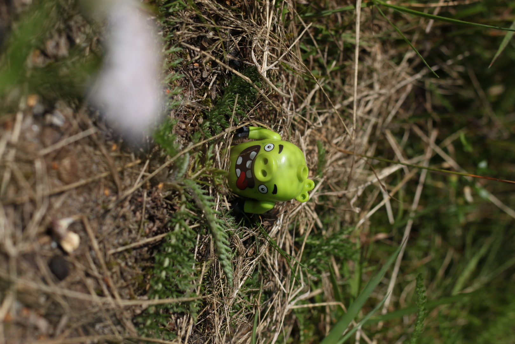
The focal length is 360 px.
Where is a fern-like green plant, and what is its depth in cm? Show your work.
Location: (214, 226)
Edge pixels: (192, 180), (231, 283)
Apparent size = √((231 - 192)² + (283 - 180)²) = 110 px
Physical size ≈ 5.0 cm
Depth = focal length × physical size / apparent size = 360 × 5.0 / 110 = 16.4 cm
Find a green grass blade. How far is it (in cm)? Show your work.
Location: (415, 308)
Edge pixels: (366, 324), (472, 293)
Apparent size = √((472 - 366)² + (324 - 293)²) = 110 px
Physical size ≈ 6.7 cm
Depth = focal length × physical size / apparent size = 360 × 6.7 / 110 = 21.9 cm
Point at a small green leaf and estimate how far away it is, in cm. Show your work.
Location: (407, 40)
Edge pixels: (376, 5), (439, 77)
Apparent size = √((439 - 376)² + (77 - 5)²) = 96 px
Physical size ≈ 5.1 cm
Depth = focal length × physical size / apparent size = 360 × 5.1 / 96 = 19.1 cm
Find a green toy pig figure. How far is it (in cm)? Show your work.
Location: (266, 170)
Edge pixels: (236, 136), (305, 201)
Apparent size = √((305 - 236)² + (201 - 136)²) = 95 px
Physical size ≈ 4.6 cm
Depth = focal length × physical size / apparent size = 360 × 4.6 / 95 = 17.4 cm
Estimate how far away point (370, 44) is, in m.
0.244
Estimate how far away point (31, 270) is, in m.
0.135
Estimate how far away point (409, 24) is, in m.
0.261
